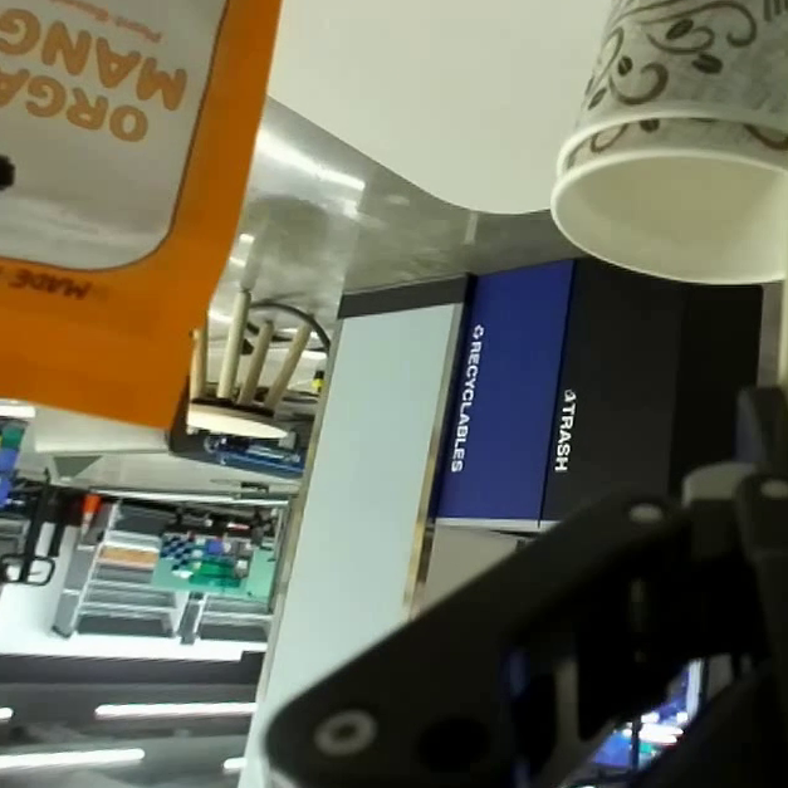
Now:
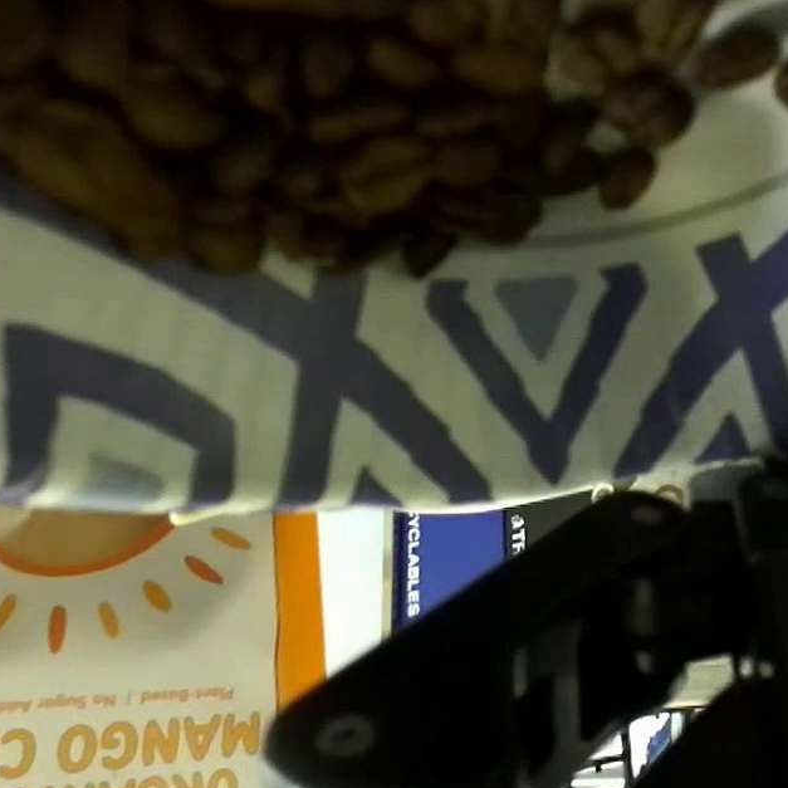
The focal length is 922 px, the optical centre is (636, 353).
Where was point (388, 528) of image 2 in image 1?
[447, 382]
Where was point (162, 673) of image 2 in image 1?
out of view
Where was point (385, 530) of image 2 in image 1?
[443, 384]
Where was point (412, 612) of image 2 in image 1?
[457, 465]
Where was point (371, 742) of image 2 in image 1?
on the gripper
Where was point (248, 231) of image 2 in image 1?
out of view
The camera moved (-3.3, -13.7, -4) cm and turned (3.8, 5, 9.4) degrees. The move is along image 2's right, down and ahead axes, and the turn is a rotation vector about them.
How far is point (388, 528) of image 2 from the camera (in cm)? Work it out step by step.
In image 1: (447, 382)
Lens distortion: small
Without the rotation = (447, 382) rotated by (-3.8, -5, -9.4) degrees = (373, 483)
Shift in y = 483 − 528 = -45 px
Pixels from centre = 483 − 353 = 130 px
Depth = (focal length × move down − pixels from centre × move ahead) / shift = (922 × (-13.7) − 130 × (-4)) / (-45) = (-12631.4 − (-520)) / (-45) = -12111.4 / (-45) = 269.1 cm
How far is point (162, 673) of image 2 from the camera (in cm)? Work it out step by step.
In image 1: out of view, so can't triangulate
Estimated depth ≈ 25.2 cm
